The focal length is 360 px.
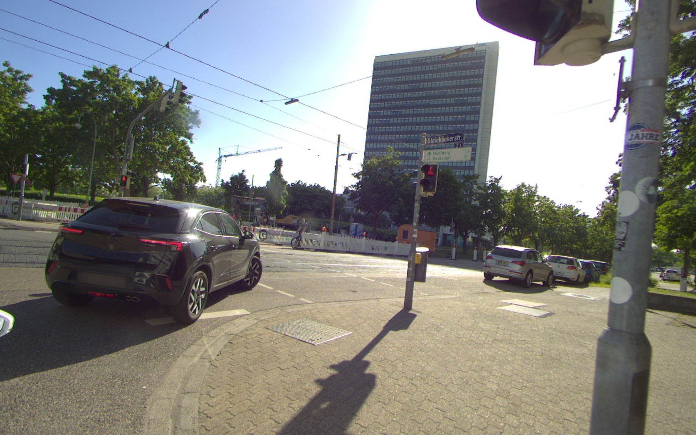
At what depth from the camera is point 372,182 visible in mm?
35166

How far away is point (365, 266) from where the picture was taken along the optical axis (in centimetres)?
1503

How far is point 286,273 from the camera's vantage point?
10.2 m

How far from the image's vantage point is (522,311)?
8.71 metres

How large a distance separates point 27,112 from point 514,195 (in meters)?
58.1

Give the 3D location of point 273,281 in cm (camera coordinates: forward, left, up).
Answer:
(870, 186, -126)

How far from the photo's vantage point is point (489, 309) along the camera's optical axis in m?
8.44

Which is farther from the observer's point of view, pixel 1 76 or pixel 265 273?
pixel 1 76

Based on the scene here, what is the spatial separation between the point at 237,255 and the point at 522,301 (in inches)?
353

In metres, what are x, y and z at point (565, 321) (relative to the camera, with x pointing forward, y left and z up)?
(8.15, -4.92, -2.06)

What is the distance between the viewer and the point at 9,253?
26.4 ft

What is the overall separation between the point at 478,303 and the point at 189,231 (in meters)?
7.56

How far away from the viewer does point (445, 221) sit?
5081 cm

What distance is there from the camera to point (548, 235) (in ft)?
230

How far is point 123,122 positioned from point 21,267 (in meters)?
26.7

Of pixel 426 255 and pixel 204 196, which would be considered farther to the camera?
pixel 204 196

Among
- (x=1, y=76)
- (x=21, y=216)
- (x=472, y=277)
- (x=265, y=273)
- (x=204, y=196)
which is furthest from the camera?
(x=204, y=196)

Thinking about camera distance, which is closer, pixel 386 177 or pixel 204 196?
pixel 386 177

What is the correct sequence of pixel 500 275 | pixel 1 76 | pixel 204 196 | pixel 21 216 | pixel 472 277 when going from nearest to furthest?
pixel 500 275 < pixel 472 277 < pixel 21 216 < pixel 1 76 < pixel 204 196

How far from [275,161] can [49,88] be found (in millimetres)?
19075

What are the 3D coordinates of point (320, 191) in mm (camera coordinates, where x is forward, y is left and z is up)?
(63204, 5061, 6022)

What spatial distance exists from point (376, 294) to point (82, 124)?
31.0 meters

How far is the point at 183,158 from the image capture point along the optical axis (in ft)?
105
